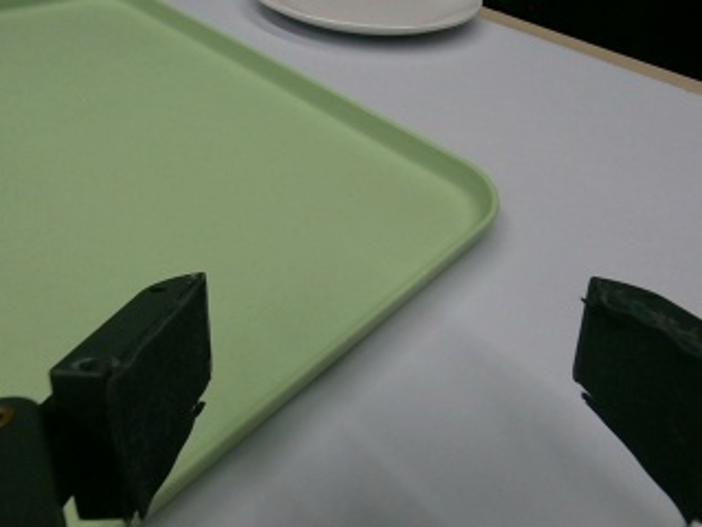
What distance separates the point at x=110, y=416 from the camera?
0.061m

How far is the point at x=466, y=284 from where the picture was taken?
0.200m

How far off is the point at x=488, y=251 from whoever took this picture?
0.214m

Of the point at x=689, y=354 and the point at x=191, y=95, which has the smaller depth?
The point at x=689, y=354

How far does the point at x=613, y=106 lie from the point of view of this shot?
0.318m

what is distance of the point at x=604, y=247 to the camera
0.222m

